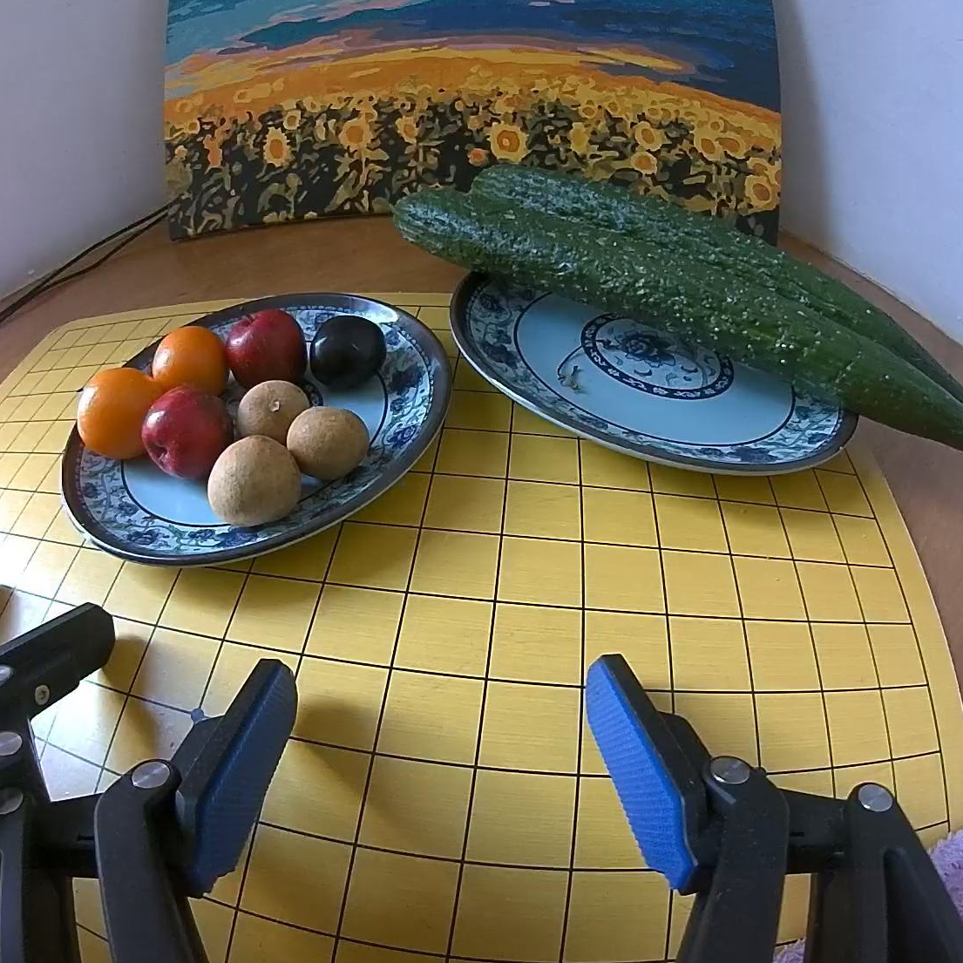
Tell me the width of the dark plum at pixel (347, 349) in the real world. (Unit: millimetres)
About 28 millimetres
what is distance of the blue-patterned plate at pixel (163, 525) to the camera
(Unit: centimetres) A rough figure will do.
About 15 centimetres
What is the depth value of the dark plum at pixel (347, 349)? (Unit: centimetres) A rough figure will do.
About 18 centimetres
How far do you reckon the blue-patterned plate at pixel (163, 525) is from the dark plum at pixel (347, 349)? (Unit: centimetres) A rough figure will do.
About 9 centimetres
